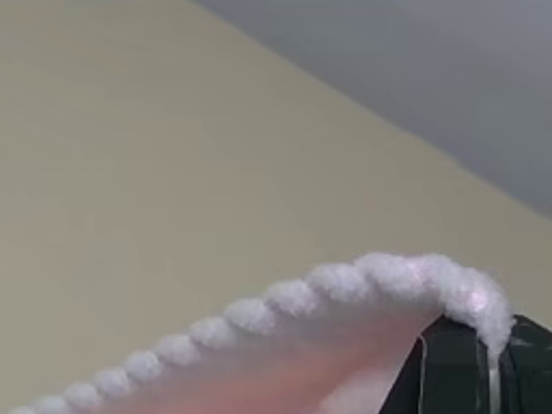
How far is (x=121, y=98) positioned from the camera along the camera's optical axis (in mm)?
809

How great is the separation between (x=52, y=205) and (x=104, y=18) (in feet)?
1.417

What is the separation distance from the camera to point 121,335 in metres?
0.509

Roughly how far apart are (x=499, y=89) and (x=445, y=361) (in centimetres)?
126.4

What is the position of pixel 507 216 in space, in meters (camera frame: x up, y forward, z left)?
(-0.011, 0.912, -0.253)

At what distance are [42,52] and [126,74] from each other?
0.078 m

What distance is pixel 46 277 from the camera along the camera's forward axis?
534 mm

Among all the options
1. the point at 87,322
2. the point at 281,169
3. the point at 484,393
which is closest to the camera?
the point at 484,393

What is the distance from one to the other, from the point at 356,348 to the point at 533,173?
123.6 cm

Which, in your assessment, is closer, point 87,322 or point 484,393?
point 484,393

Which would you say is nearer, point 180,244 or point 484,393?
point 484,393

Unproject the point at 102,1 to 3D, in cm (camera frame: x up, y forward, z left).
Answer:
(23.5, 103.5, 19.7)

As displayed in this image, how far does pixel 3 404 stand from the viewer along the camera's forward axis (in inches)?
17.03

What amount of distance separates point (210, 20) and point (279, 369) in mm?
1039

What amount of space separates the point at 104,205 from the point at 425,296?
0.533 meters

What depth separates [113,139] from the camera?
2.398ft

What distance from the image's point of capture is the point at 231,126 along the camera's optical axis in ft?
2.785

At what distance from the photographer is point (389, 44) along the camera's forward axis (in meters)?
1.405

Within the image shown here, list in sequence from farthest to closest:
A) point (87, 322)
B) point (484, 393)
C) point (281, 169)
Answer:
1. point (281, 169)
2. point (87, 322)
3. point (484, 393)

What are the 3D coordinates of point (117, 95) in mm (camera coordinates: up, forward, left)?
(99, 812, 142)

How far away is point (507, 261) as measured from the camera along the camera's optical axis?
2.640 ft

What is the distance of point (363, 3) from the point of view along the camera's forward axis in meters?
1.421
